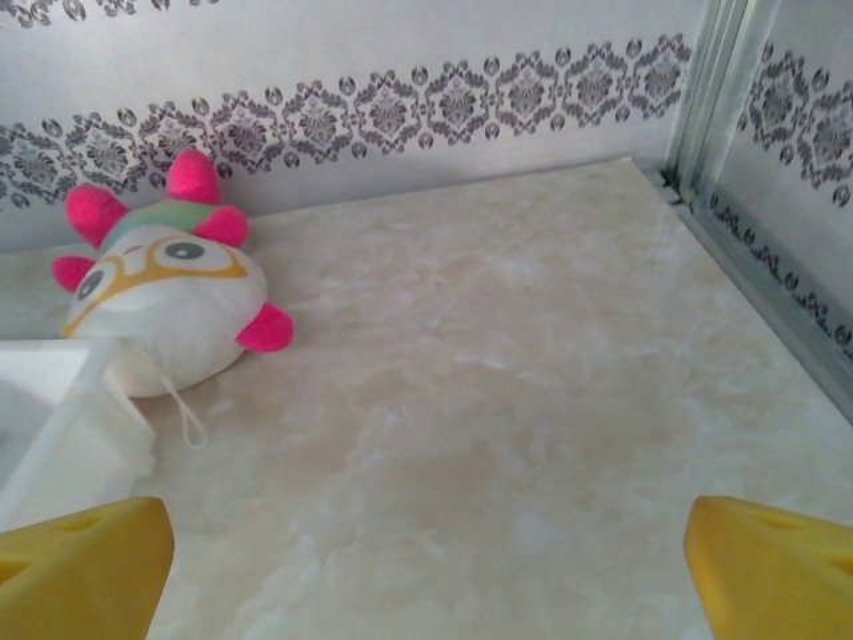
Q1. How far is it from the fingertips to the white container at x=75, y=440? Roughly is fine.
A1. 225 millimeters

